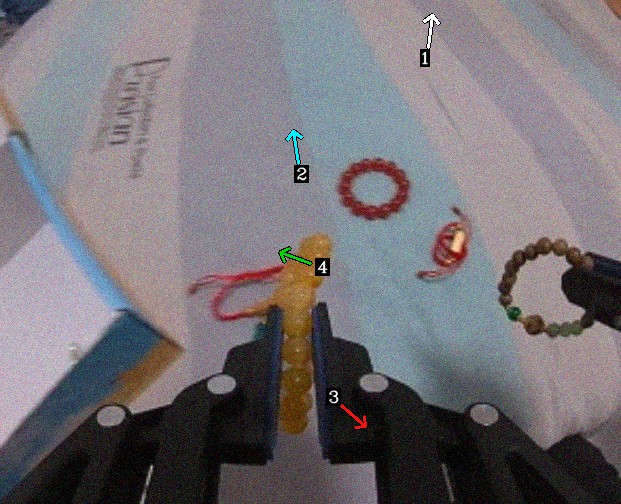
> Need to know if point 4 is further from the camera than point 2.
no
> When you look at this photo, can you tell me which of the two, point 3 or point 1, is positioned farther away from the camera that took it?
point 1
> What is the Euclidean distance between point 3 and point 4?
25.6 centimeters
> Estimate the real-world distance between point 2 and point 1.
45.7 centimeters
